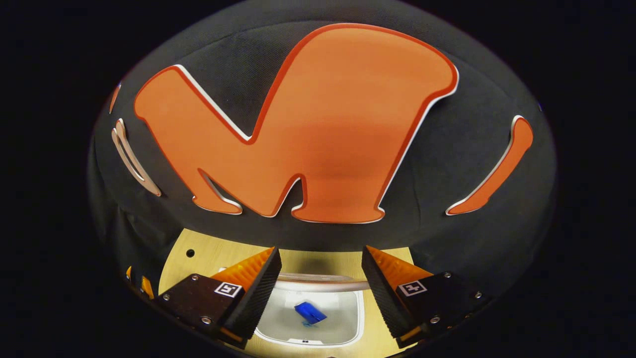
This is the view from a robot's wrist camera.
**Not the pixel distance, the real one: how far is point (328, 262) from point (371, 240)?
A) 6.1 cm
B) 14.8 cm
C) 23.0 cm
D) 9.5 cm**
C

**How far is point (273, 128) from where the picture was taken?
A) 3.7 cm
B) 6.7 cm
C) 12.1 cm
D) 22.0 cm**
C

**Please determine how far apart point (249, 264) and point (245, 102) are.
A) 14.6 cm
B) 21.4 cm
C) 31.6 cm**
A

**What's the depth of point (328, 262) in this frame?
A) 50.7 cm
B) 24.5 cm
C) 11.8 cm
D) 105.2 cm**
A

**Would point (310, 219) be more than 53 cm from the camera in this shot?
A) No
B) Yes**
A

